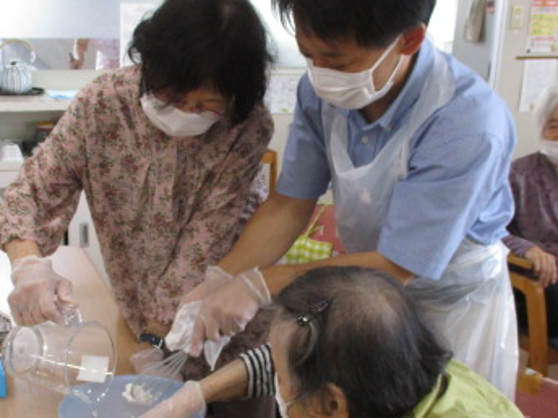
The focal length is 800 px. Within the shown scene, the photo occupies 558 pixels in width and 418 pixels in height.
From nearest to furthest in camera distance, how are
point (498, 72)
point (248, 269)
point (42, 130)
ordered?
point (248, 269)
point (42, 130)
point (498, 72)

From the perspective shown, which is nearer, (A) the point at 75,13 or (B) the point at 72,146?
(B) the point at 72,146

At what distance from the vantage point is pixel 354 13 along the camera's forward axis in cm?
118

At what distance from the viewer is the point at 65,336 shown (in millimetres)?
1462

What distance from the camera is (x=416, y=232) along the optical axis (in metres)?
1.32

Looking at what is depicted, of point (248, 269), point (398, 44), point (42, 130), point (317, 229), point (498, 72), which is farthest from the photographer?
point (498, 72)

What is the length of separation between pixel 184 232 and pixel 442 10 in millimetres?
3748

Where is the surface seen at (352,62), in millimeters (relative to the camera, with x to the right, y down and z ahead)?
(113, -226, 1277)

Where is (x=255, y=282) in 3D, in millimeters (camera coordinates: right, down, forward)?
(-42, 130, 1399)

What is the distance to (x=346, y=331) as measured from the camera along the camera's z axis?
975 mm

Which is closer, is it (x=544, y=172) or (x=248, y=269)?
(x=248, y=269)

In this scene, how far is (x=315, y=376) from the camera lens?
993 millimetres

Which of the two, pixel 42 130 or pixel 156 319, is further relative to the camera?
pixel 42 130

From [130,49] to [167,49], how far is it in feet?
0.46

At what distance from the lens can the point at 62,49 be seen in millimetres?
3864

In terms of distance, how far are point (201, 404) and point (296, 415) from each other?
1.07 ft

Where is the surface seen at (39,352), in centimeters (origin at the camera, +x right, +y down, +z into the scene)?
(-44, 27, 144)

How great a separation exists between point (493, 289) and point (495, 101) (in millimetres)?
386

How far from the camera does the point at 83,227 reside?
11.8 ft

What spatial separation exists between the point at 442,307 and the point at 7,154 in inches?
96.7

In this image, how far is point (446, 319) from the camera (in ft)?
5.15

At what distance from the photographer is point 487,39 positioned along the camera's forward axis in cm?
467

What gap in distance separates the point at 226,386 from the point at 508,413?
0.49 metres
